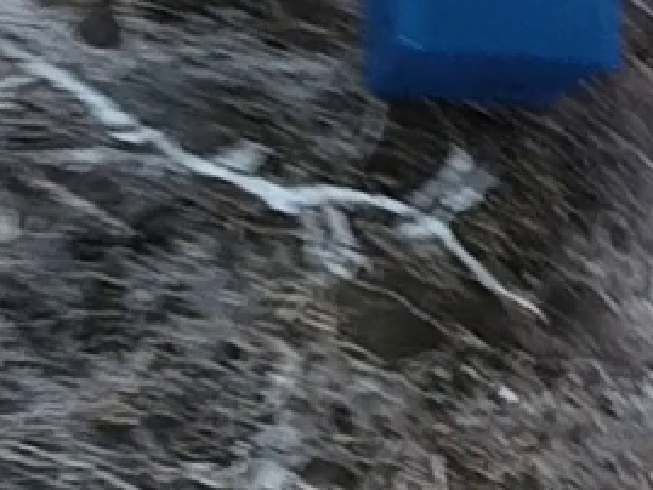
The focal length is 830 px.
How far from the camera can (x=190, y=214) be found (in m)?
0.24

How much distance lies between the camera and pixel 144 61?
24.2 centimetres

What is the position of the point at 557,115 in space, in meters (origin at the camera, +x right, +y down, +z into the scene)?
(0.073, -0.041, 0.256)

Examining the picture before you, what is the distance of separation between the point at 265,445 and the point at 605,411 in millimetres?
110

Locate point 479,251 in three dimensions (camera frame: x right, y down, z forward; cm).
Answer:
(4.7, 0.2, 25.3)

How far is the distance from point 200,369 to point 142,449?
3.0cm

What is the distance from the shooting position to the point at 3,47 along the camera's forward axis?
237mm

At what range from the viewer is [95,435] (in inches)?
9.43

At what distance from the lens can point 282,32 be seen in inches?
9.72

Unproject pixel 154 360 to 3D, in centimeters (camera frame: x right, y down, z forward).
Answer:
(-5.1, 3.4, 24.2)

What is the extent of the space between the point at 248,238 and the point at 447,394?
0.253 feet

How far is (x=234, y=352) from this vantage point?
0.24 m

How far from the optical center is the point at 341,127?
0.25 metres

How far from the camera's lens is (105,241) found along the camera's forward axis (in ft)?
0.79

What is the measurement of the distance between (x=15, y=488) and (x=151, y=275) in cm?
7.9

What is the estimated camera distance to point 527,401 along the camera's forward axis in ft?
0.83

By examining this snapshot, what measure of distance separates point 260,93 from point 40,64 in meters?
0.07

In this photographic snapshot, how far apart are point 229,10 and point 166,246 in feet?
0.24
